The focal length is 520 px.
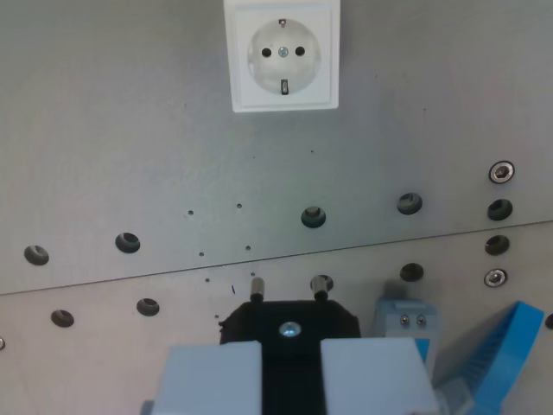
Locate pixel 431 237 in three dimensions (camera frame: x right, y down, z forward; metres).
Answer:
(0.115, 0.019, 0.396)

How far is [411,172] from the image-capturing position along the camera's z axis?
0.37m

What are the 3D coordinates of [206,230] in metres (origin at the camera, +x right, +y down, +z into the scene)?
(-0.054, 0.014, 0.391)

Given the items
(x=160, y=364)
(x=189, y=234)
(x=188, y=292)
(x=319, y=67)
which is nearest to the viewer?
(x=319, y=67)

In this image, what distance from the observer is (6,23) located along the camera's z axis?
0.32 m

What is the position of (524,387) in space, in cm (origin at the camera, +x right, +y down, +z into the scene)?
(22.0, 15.8, 47.3)

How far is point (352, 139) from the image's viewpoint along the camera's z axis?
0.36 metres

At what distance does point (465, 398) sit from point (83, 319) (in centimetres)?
32.0

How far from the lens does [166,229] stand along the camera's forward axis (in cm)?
39.1

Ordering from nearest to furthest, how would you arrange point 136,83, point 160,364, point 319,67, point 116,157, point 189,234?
1. point 319,67
2. point 136,83
3. point 116,157
4. point 189,234
5. point 160,364

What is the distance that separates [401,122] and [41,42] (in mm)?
235

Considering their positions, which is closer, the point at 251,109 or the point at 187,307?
the point at 251,109

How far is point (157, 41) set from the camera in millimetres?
327

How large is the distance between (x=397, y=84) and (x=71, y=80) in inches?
8.26

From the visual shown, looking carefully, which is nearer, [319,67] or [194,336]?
[319,67]

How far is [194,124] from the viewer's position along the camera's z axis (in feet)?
1.16

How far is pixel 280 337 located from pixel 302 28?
0.20 metres

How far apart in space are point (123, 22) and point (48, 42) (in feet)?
0.16

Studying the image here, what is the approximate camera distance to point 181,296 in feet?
1.38

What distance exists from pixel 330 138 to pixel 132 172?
14.0cm

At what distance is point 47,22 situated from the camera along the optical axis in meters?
0.32

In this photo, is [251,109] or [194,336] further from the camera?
[194,336]

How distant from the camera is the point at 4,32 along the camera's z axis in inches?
12.76
